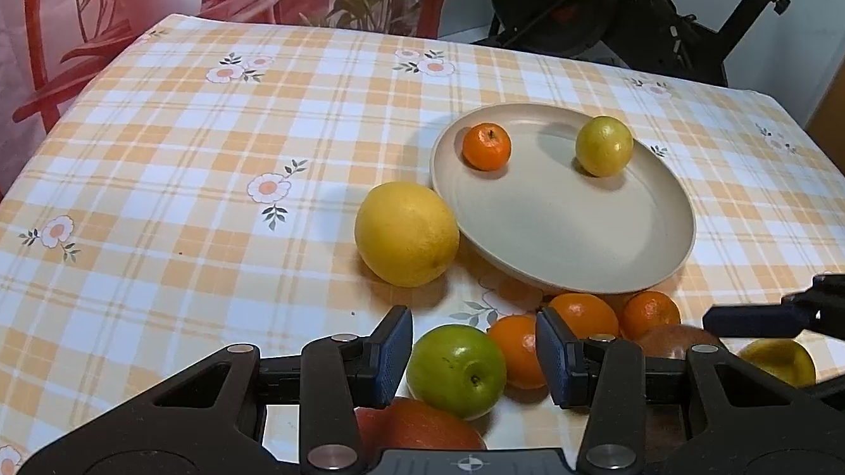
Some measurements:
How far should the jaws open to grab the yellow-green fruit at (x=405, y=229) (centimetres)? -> 5.8 cm
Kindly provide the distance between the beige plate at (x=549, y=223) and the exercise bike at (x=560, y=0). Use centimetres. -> 122.3 cm
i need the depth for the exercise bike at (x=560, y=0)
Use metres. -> 1.343 m
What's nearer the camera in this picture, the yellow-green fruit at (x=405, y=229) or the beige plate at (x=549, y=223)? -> the yellow-green fruit
